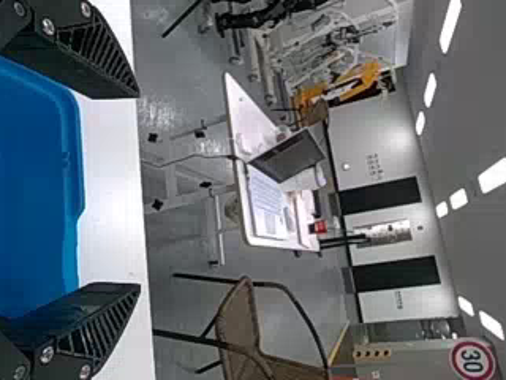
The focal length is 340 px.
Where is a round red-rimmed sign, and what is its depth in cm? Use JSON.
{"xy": [473, 360], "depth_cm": 384.9}
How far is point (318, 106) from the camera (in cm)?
460.2
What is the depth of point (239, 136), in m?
1.134
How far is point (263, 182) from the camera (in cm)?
126.1
